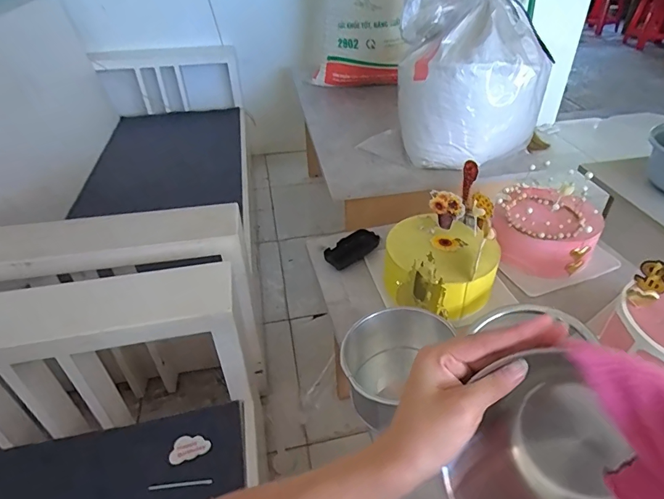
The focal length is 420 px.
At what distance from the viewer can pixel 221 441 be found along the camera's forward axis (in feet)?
2.331

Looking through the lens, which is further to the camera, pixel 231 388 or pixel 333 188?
pixel 333 188

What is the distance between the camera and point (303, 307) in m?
1.329

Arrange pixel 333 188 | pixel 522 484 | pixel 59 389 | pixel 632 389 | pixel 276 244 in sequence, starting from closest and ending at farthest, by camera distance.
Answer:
pixel 632 389 < pixel 522 484 < pixel 59 389 < pixel 333 188 < pixel 276 244

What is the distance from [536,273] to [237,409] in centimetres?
58.1

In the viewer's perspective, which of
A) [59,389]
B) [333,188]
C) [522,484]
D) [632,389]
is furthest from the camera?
[333,188]

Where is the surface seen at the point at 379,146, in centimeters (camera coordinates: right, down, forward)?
(13.0, -27.8, 113.1)

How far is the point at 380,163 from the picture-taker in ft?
3.570

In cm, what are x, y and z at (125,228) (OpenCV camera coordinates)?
(-37.4, -3.9, 78.0)

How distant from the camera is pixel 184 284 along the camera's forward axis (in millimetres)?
661

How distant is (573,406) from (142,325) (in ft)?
1.786

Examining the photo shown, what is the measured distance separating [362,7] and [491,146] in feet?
2.341

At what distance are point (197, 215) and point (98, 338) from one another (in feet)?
0.958

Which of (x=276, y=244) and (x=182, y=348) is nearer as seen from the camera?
(x=182, y=348)

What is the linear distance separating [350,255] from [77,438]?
1.818 feet

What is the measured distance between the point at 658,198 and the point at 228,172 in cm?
140.9

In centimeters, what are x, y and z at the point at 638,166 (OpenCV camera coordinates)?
(79.2, -21.4, 104.6)

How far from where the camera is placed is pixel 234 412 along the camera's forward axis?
74.1 centimetres

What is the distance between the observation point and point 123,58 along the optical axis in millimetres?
1663

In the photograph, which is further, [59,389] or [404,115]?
[404,115]

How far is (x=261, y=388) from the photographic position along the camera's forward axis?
1.105 metres

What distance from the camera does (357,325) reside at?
0.558 metres

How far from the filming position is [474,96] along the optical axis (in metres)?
0.927
